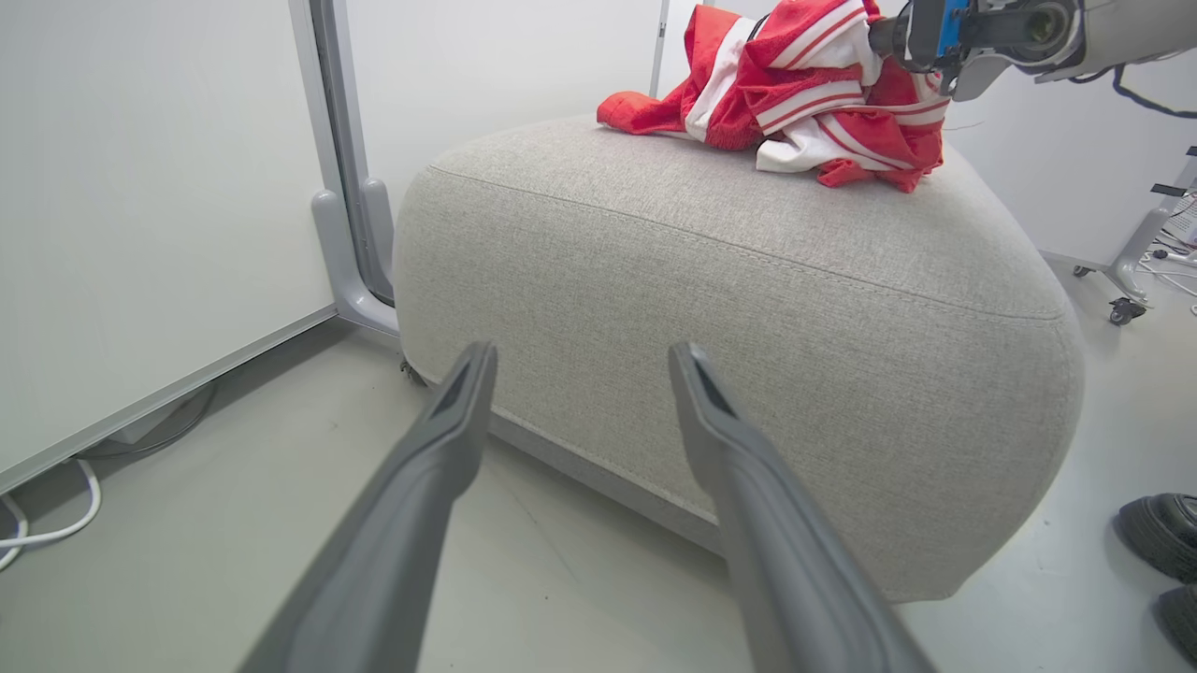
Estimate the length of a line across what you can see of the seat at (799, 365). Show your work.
Physical span ≈ 54.1 cm
Opposite edges: (400, 330), (1083, 390)
Span in the image = √((1083 - 400)² + (390 - 330)²) = 686 px
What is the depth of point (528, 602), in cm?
42.0
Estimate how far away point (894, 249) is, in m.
0.280
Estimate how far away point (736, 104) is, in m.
0.358
